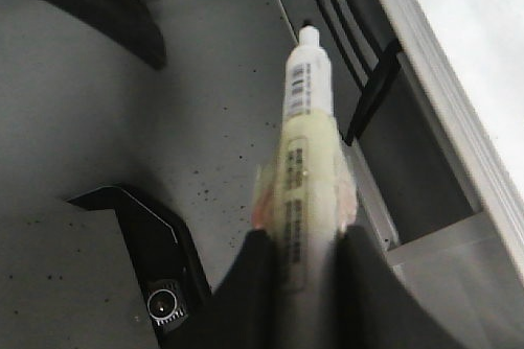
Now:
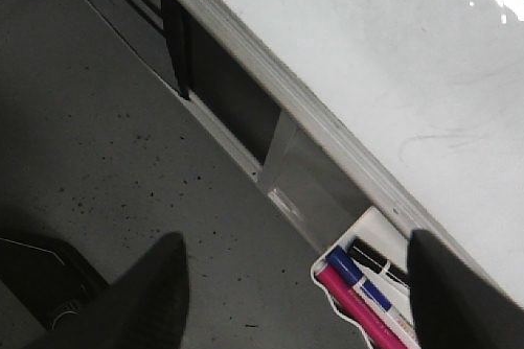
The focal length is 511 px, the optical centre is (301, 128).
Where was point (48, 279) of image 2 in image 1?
[160, 252]
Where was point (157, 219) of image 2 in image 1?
hidden
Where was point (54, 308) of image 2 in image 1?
[156, 281]
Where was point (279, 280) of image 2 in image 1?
hidden
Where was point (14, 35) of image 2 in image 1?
[205, 21]
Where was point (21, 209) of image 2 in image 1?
[157, 176]
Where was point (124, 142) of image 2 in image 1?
[263, 149]
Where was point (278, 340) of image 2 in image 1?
out of view
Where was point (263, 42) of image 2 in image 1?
[507, 175]
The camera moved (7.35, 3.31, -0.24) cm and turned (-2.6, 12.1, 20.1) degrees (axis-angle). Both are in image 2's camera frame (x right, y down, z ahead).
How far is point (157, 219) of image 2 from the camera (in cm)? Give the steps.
Match in image 1: hidden, so can't triangulate
Depth ≈ 105.5 cm
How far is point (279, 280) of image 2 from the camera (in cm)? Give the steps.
Match in image 1: hidden, so can't triangulate
Depth ≈ 105.8 cm
